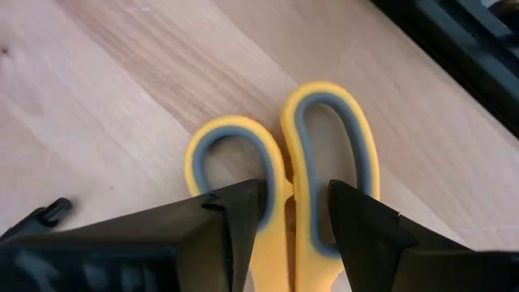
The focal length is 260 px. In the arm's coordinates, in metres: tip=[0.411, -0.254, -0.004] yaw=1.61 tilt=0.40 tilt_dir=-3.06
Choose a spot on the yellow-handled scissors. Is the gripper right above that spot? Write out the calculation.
Yellow-handled scissors: pixel (307, 154)
Spot straight below the gripper: (286, 194)
Gap right in the image ≈ 0.008 m
Gap up in the image ≈ 0.017 m
Image right, in the arm's axes = (cos(yaw), sin(yaw)) = (cos(1.61), sin(1.61)) = (-0.039, 0.999)
Image up, in the arm's axes = (-sin(yaw), cos(yaw)) = (-0.999, -0.039)
Move = gap right × image right + gap up × image up = 0.008 × (-0.039, 0.999) + 0.017 × (-0.999, -0.039) = (-0.017, 0.007) m
Goal = tip + move = (0.411, -0.254) + (-0.017, 0.007) = (0.394, -0.247) m
Length of the move = √((-0.017)² + 0.007²) = 0.018 m
Lined up (within 0.02 m)? 0.018 < 0.02, so yes
